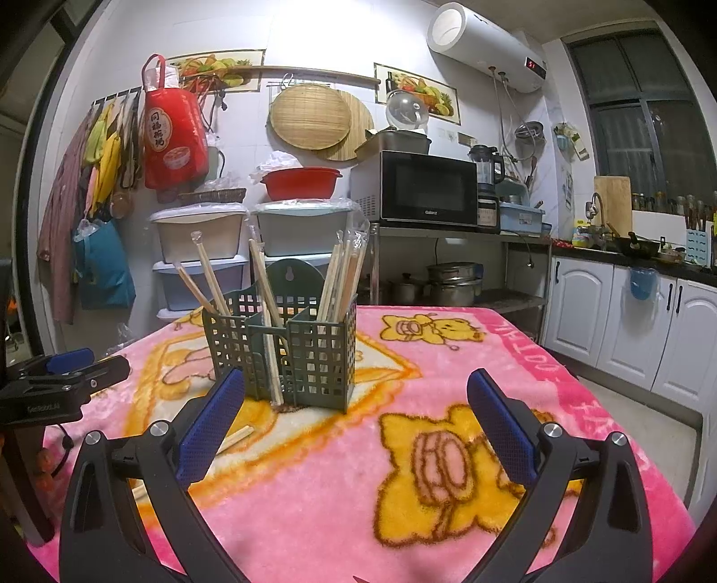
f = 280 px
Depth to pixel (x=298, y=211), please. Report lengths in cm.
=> 81.1
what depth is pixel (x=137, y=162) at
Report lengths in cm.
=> 82.1
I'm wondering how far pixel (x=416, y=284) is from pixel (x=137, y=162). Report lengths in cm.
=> 142.5
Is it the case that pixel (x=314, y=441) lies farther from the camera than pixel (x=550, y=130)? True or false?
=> false
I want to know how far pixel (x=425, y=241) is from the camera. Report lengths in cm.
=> 142.7
